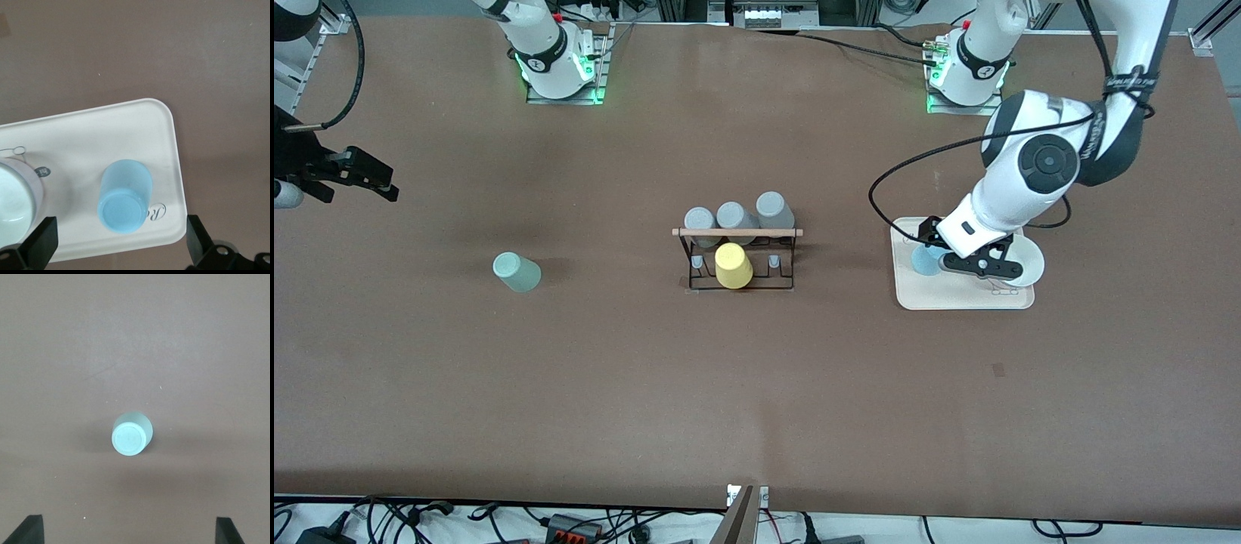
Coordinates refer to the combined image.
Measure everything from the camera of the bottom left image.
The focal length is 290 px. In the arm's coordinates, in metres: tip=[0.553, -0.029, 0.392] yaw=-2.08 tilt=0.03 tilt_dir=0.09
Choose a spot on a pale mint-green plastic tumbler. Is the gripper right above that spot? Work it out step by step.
Pale mint-green plastic tumbler: at (131, 434)
Where the gripper would land: (147, 435)
Gap right in the picture: about -0.025 m
Gap up in the picture: about 0.004 m
Picture right, in the arm's axes = (cos(yaw), sin(yaw)) = (cos(-2.08), sin(-2.08)) = (-0.487, -0.873)
Picture up, in the arm's axes = (-sin(yaw), cos(yaw)) = (0.873, -0.487)
Move = gap right * picture right + gap up * picture up = -0.025 * (-0.487, -0.873) + 0.004 * (0.873, -0.487) = (0.016, 0.020) m
Goal = tip + move = (0.553, -0.029) + (0.016, 0.020) = (0.569, -0.009) m
Distance to move = sqrt(0.016^2 + 0.020^2) = 0.026 m
Lined up (within 0.02 m)? 0.026 >= 0.02, so no
